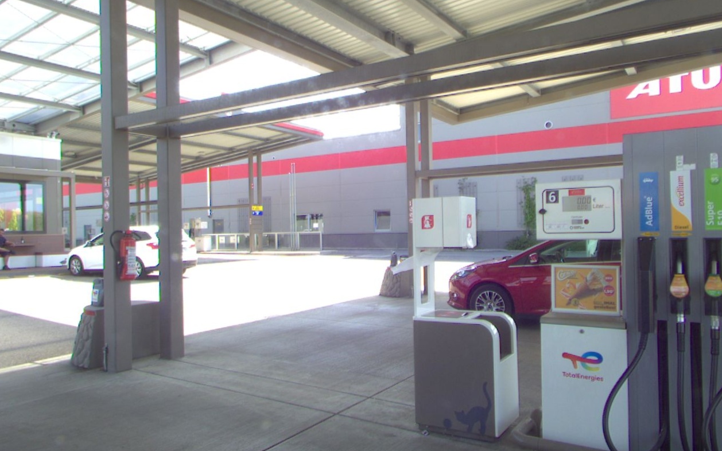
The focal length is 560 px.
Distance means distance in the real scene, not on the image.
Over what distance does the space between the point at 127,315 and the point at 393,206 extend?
2922cm

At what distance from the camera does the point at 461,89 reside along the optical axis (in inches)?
176

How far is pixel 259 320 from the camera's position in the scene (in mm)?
8995

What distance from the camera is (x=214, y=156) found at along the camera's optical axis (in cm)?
3327

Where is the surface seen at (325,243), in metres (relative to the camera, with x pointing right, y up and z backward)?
(-2.41, -1.11, -37.29)

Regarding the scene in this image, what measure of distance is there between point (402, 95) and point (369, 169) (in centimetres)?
3090

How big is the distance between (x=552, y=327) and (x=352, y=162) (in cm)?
2854

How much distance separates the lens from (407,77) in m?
4.11

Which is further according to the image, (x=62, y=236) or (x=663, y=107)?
(x=663, y=107)

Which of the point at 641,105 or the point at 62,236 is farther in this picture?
the point at 641,105

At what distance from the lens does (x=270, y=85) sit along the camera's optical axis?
4.66m

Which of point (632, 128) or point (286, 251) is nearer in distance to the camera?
point (632, 128)

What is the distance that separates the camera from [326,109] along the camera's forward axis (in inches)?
204

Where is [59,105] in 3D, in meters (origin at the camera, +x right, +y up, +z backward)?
(-9.31, 3.55, -17.21)

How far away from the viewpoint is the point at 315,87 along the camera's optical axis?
440 centimetres

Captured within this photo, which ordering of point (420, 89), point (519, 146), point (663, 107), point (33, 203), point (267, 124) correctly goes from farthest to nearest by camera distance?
1. point (519, 146)
2. point (663, 107)
3. point (33, 203)
4. point (267, 124)
5. point (420, 89)

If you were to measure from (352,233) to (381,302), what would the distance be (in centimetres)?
2503

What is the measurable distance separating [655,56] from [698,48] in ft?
0.80

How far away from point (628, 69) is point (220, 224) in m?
40.7

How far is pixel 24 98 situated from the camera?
16.3m

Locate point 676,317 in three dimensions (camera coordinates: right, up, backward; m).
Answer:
(1.79, -0.50, -3.25)

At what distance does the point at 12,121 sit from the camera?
61.1ft

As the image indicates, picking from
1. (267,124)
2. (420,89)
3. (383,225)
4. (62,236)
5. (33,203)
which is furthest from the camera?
(383,225)
